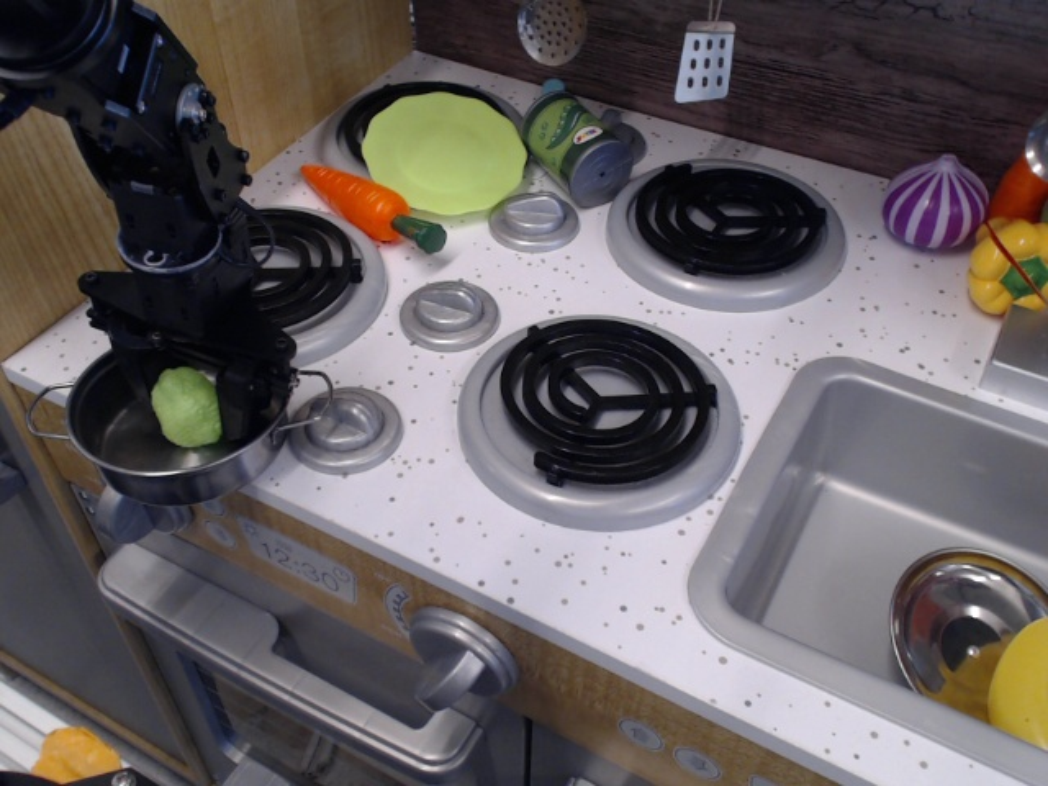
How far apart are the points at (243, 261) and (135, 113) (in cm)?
12.6
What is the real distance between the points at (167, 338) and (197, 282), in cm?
3.6
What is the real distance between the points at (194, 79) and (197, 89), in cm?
0.4
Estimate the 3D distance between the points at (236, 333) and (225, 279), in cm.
2.3
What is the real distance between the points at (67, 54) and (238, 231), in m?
0.153
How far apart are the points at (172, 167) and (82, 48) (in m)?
0.102
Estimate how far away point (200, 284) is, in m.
0.404
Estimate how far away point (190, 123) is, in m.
0.340
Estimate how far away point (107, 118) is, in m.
0.314
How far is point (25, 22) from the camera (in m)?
0.256
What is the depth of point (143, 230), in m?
0.381
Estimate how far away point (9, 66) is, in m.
0.267
